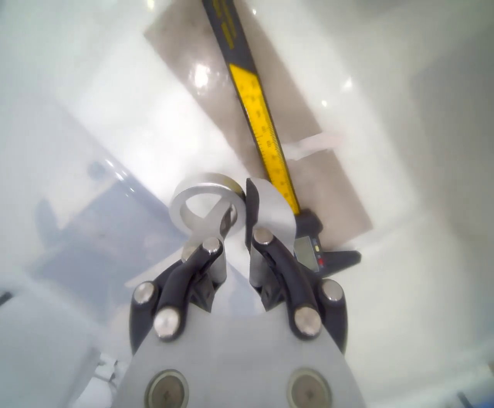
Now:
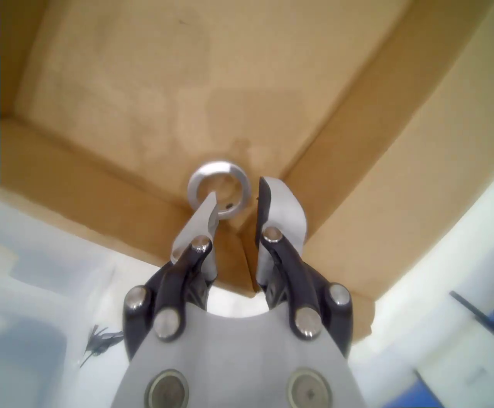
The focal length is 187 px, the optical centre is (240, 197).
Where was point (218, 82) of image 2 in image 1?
out of view
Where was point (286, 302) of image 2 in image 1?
on the gripper
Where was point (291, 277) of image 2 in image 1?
on the gripper
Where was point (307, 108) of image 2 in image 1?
out of view
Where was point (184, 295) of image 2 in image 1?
on the gripper
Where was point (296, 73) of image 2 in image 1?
out of view
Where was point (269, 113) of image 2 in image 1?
out of view
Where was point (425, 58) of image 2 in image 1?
out of view
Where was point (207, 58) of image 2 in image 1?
out of view
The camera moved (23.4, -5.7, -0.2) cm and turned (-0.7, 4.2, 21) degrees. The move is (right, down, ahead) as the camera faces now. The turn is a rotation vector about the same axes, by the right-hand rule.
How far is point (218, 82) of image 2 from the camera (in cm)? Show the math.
Same point in image 1: out of view, so can't triangulate
Estimated depth ≈ 13.0 cm
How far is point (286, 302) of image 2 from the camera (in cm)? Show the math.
Same point in image 1: it moves with the camera, so can't triangulate
Estimated depth ≈ 6.6 cm
